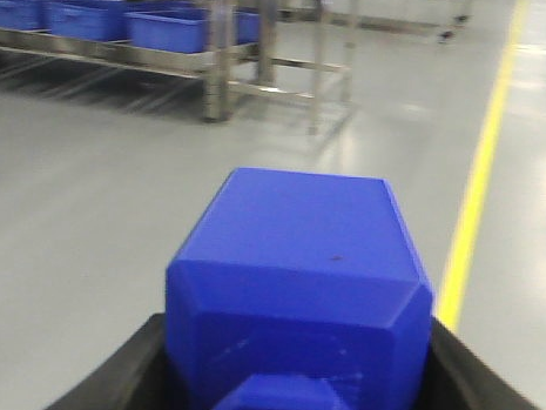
Comparing point [510, 327] and point [287, 115], the more distant object is point [287, 115].
Along the camera's viewing axis, point [159, 256] is 1.89m out.
Between point [105, 108] and point [525, 333], the one that comes first in depth is point [525, 333].
From the lens, point [487, 302] is about 1.73m away.
The distance from the camera to point [241, 192] is 0.14m.
The estimated distance from point [105, 108] to point [525, 333] is 2.31m.
